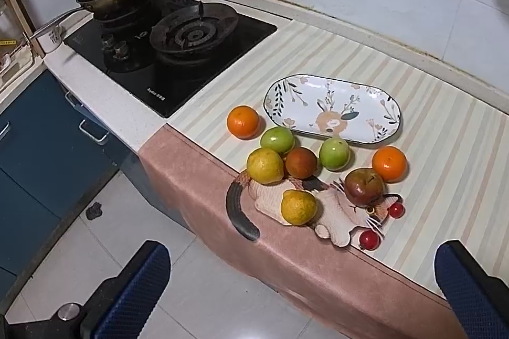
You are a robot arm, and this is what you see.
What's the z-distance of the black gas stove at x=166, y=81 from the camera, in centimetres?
73.7cm

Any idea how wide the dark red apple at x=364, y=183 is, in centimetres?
6.5cm

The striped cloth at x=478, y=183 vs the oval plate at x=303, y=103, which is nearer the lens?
The striped cloth

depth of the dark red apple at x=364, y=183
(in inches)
20.2in

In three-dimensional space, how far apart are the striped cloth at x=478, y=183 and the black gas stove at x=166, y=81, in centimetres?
74.2cm

